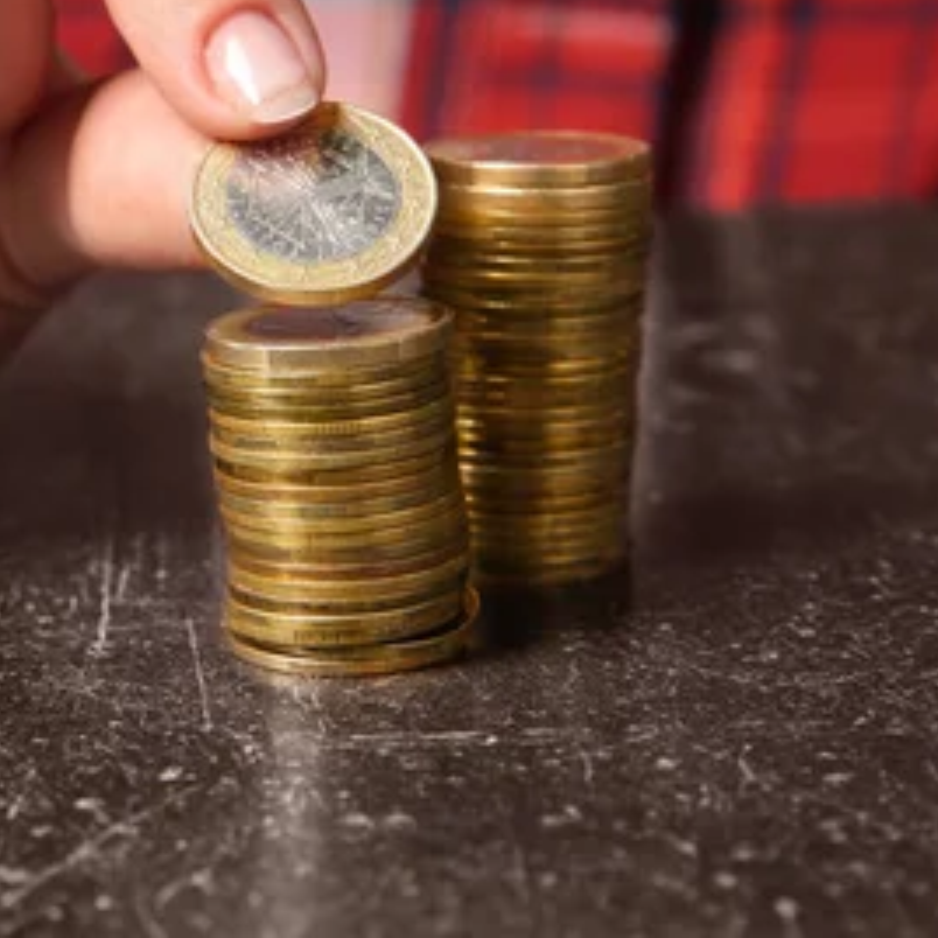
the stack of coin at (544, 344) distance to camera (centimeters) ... 37
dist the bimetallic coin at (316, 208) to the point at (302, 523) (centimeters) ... 3
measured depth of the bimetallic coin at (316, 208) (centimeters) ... 36
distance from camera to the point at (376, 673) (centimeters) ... 35
